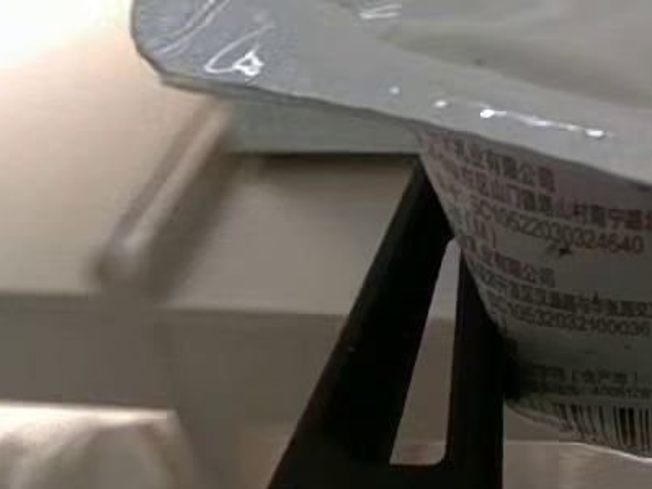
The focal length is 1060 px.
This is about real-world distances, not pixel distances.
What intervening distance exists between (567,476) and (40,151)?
412 millimetres

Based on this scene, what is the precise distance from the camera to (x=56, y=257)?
0.61 metres

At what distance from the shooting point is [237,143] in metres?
0.62

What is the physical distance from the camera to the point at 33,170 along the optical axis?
2.224 feet

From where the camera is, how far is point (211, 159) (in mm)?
621

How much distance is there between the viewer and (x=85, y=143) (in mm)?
691

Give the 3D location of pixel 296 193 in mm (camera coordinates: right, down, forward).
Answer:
(-14, -28, 607)

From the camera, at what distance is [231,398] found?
611 millimetres

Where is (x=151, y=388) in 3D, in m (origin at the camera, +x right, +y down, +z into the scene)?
(-0.092, 0.079, 0.631)

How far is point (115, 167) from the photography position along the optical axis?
26.16 inches

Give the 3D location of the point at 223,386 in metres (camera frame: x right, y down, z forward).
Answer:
(-0.052, 0.076, 0.604)

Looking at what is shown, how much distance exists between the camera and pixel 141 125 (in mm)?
698

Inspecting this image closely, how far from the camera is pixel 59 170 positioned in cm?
67.3
